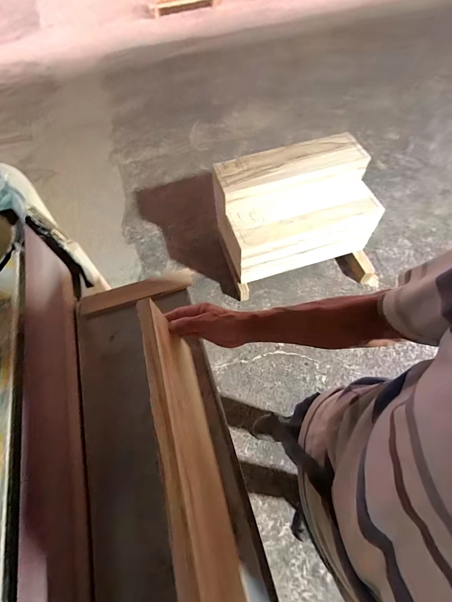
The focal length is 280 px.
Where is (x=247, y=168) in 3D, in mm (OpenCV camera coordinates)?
(92, -567, 1211)

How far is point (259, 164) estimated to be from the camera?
3.961 ft

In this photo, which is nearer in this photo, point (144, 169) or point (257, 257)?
point (257, 257)

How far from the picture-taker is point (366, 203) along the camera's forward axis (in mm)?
1251

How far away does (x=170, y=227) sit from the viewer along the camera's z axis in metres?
1.724

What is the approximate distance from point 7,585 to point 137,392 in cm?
28.3

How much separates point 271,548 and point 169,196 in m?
1.778

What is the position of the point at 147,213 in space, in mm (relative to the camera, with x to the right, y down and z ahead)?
(-473, -528, 1719)

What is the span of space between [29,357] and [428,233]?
73.82 inches

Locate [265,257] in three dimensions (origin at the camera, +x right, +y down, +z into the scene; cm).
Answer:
(18.0, -19.7, 128.9)

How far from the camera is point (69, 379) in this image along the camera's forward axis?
530mm

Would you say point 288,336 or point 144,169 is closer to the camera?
point 288,336

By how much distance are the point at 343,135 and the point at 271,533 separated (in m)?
1.638

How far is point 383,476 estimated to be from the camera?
0.262 meters

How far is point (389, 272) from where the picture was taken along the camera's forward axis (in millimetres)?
1456

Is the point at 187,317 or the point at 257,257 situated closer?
the point at 187,317

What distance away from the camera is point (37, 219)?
0.638 meters

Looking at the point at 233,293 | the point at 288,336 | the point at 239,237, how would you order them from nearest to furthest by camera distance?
the point at 288,336, the point at 239,237, the point at 233,293

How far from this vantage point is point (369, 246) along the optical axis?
5.136 feet

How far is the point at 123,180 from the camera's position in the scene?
6.133ft

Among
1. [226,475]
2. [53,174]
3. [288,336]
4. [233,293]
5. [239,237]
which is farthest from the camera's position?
[53,174]

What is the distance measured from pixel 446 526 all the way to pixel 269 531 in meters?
1.109

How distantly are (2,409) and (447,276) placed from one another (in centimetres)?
52.4
